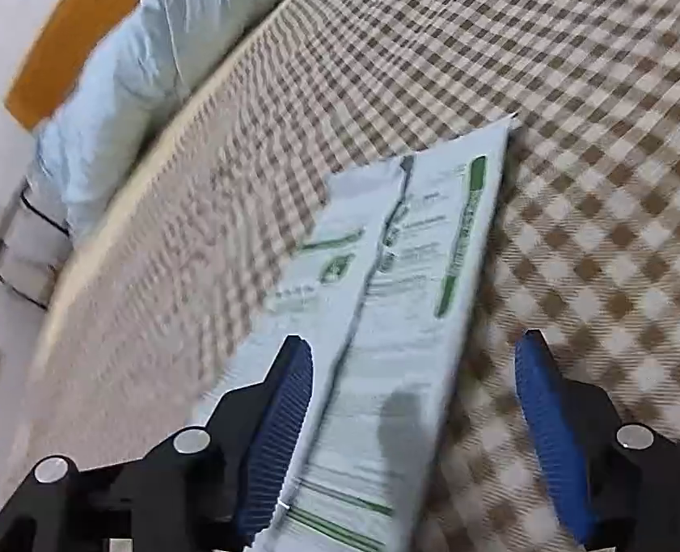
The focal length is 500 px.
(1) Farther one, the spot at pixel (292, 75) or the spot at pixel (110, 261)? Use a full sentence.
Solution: Given the spot at pixel (292, 75) and the spot at pixel (110, 261), the farther one from the lens is the spot at pixel (110, 261).
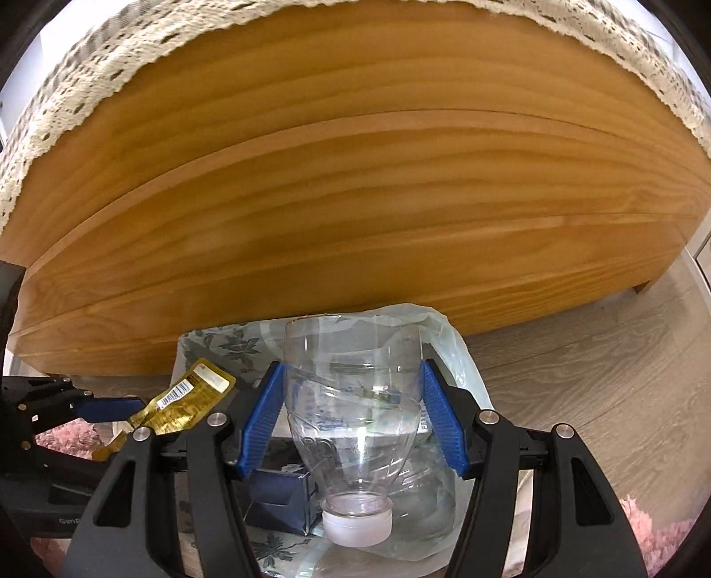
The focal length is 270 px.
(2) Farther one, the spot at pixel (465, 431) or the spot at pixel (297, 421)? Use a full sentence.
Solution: Given the spot at pixel (465, 431) and the spot at pixel (297, 421), the farther one from the lens is the spot at pixel (297, 421).
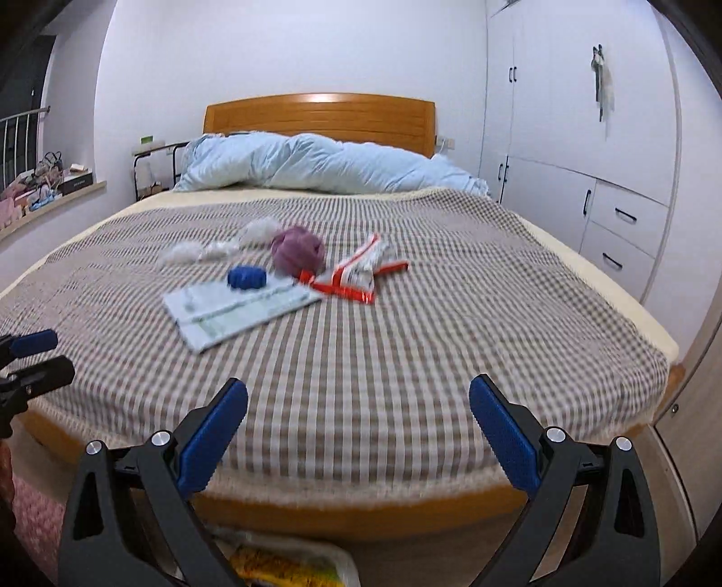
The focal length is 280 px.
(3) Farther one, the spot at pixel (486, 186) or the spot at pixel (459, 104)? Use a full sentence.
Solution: Given the spot at pixel (486, 186) and the spot at pixel (459, 104), the farther one from the lens is the spot at pixel (459, 104).
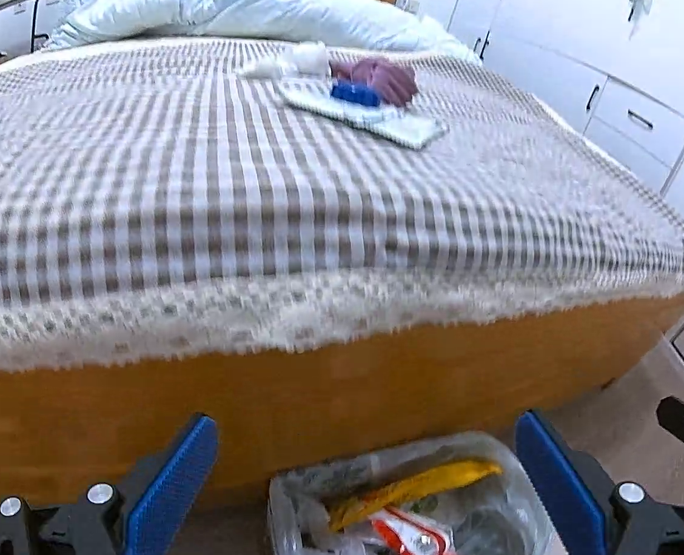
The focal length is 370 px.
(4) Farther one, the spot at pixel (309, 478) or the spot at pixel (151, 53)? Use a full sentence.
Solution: Given the spot at pixel (309, 478) and the spot at pixel (151, 53), the farther one from the lens is the spot at pixel (151, 53).
